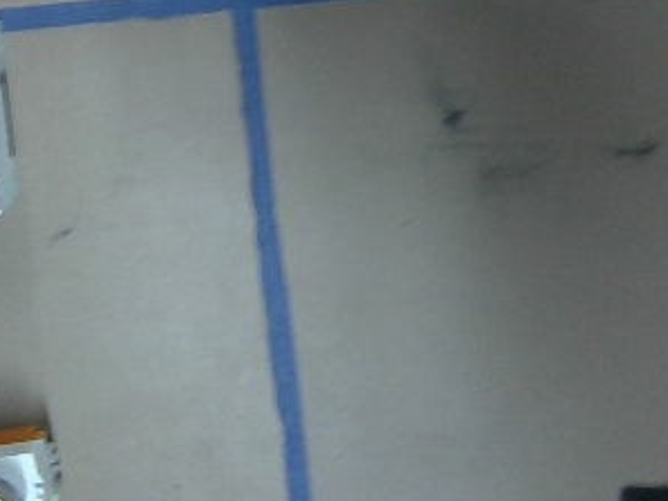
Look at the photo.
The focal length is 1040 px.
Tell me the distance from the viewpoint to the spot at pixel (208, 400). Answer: Around 44.8 centimetres.
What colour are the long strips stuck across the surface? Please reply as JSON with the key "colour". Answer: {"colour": "blue"}
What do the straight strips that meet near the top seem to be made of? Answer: Adhesive tape, like masking tape
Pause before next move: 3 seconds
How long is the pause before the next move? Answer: 3 seconds
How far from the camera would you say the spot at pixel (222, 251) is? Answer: Depth: 43.4 centimetres.
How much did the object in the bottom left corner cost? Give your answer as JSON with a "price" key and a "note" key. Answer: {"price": null, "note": "can't tell from the photo"}
